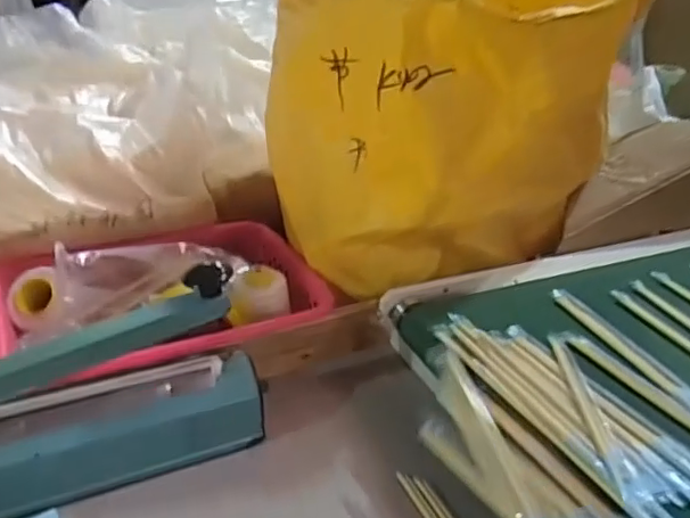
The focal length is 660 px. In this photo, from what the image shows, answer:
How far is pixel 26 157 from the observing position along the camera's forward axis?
83.2 centimetres

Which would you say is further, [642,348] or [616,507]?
[642,348]

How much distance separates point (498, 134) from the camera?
2.273ft

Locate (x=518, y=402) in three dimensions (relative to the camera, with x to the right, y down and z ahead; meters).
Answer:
(0.149, 0.123, 0.564)

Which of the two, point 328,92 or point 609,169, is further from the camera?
point 609,169

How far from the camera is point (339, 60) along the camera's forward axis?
666 mm

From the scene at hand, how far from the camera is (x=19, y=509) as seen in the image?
1.850 feet

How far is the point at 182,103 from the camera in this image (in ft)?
3.02

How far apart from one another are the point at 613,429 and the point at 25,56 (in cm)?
103.3

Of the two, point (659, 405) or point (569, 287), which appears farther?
point (569, 287)

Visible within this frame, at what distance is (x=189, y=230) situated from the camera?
90.3cm

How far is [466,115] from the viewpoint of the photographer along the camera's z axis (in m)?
0.67

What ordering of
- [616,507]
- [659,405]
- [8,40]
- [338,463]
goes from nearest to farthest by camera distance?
[616,507]
[659,405]
[338,463]
[8,40]

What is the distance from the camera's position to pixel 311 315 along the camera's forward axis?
0.75 meters

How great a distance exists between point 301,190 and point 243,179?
0.656ft

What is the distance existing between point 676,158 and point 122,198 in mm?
717

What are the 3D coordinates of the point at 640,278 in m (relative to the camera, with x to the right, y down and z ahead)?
(0.350, 0.023, 0.774)

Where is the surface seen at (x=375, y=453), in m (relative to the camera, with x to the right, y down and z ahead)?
(0.030, 0.193, 0.655)

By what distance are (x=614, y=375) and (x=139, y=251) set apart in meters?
0.52

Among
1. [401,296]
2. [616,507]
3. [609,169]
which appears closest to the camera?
[616,507]

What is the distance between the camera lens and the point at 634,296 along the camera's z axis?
2.430 ft

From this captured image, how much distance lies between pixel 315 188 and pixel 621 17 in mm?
370

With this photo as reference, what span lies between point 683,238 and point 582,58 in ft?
1.14
